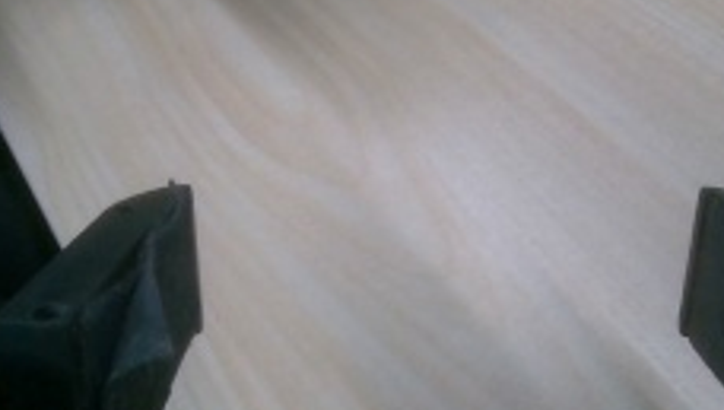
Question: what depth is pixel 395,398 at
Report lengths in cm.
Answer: 13 centimetres

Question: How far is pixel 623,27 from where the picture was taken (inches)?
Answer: 6 inches

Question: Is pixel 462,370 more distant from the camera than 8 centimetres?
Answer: Yes

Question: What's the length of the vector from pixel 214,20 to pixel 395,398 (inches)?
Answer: 5 inches

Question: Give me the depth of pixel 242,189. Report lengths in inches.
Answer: 6 inches

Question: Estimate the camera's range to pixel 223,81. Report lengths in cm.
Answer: 18 centimetres

